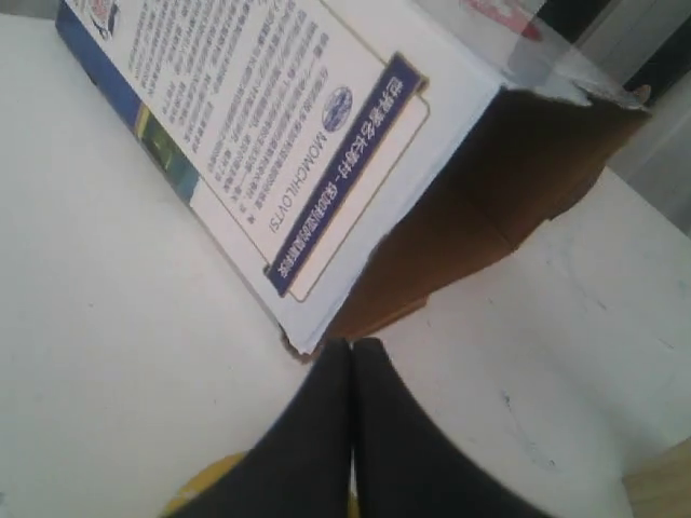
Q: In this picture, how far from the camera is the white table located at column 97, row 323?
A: 7.4 inches, roughly.
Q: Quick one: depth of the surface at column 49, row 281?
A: Maybe 7.5 inches.
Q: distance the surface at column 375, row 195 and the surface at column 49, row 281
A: Just about 4.7 inches.
